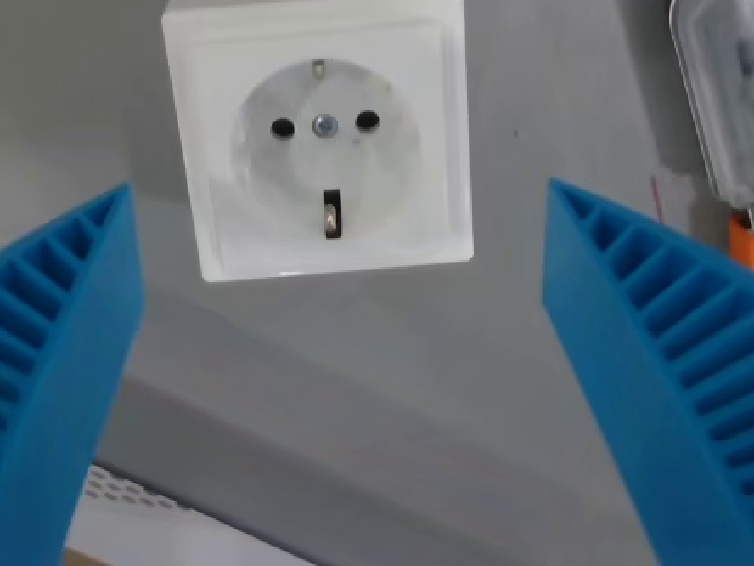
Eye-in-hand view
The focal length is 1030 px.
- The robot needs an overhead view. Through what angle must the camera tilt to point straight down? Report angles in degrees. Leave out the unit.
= 28
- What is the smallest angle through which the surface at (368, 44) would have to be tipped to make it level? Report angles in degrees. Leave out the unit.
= 4
